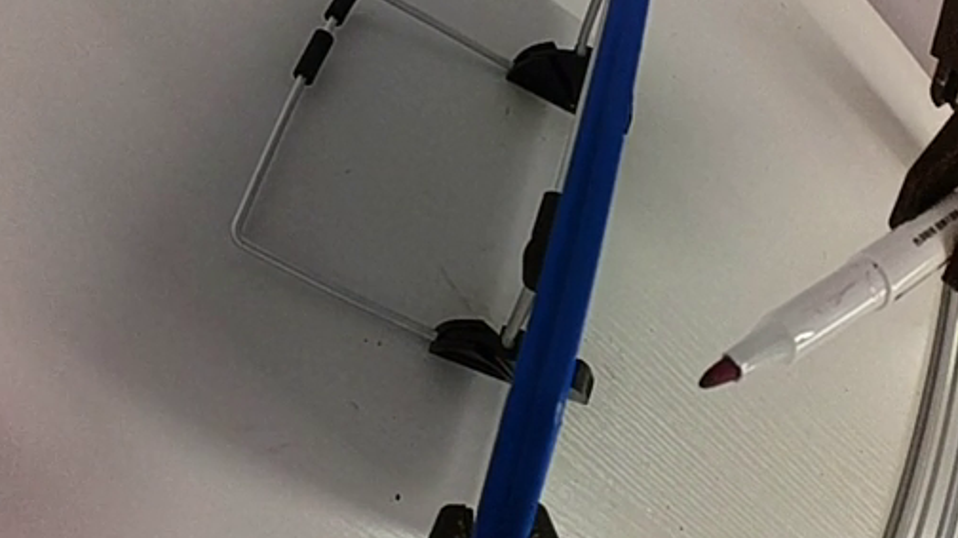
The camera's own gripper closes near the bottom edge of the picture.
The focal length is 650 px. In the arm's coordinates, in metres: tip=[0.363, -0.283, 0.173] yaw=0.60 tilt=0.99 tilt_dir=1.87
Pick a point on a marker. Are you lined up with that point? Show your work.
Marker: pixel (881, 274)
Where the gripper would land, going straight down: (326, 506)
Error right in the picture ≈ 0.047 m
Error up in the picture ≈ 0.033 m
Picture right, in the arm's axes = (cos(yaw), sin(yaw)) = (cos(0.60), sin(0.60)) = (0.825, 0.565)
Picture up, in the arm's axes = (-sin(yaw), cos(yaw)) = (-0.565, 0.825)
Move = error right × picture right + error up × picture up = 0.047 × (0.825, 0.565) + 0.033 × (-0.565, 0.825) = (0.020, 0.054) m
Target = tip + move = (0.363, -0.283) + (0.020, 0.054) = (0.383, -0.229) m
Distance to move = √(0.020² + 0.054²) = 0.058 m
Lined up (within 0.02 m)? 0.058 ≥ 0.02, so no
